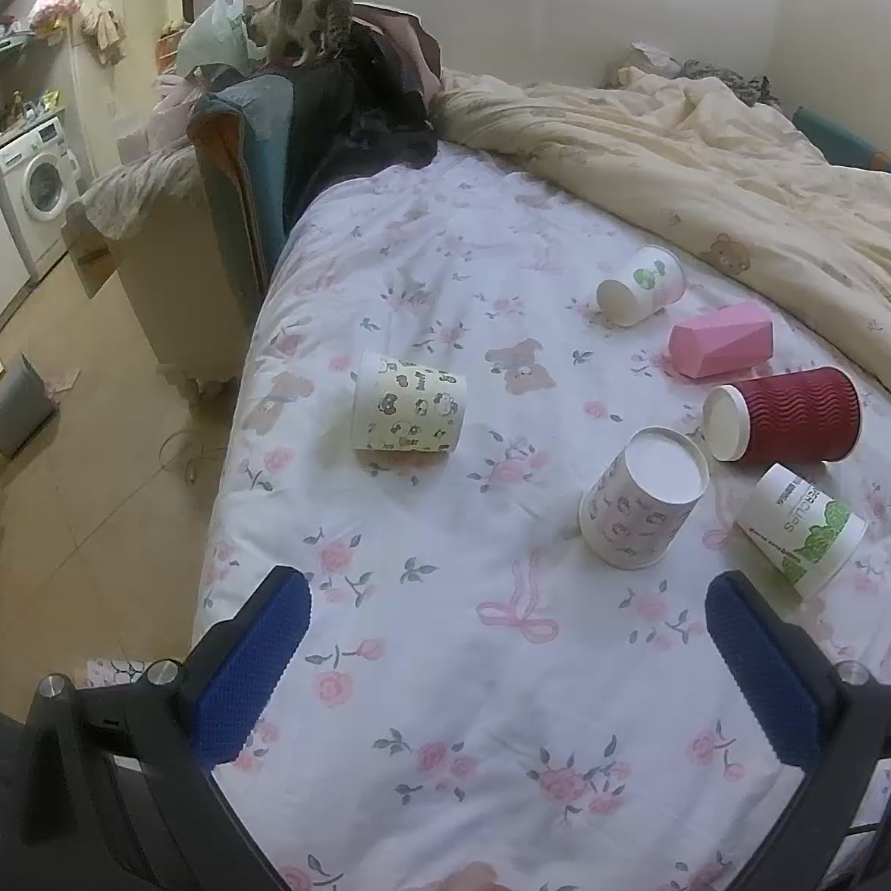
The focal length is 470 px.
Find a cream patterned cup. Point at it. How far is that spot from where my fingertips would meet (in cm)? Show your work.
Where the fingertips would meet: at (506, 561), depth ≈ 13.1 cm
Cream patterned cup: at (409, 411), depth ≈ 28.2 cm
Forward = object depth - fingertip depth = 28.2 - 13.1 = 15.1 cm
Right of the fingertips ≈ -6.0 cm
Down from the fingertips ≈ -5.2 cm
Straight-line distance = √(forward² + right² + down²) = √(15.1² + (-6.0)² + (-5.2)²) = 17.1 cm
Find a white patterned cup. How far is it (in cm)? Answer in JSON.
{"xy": [644, 495], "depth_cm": 24.0}
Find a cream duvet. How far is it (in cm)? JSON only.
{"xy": [844, 203], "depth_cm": 66.1}
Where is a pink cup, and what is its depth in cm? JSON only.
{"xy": [719, 341], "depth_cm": 38.3}
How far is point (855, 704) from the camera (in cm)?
5.2
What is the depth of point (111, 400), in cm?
92.9
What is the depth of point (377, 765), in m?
0.179
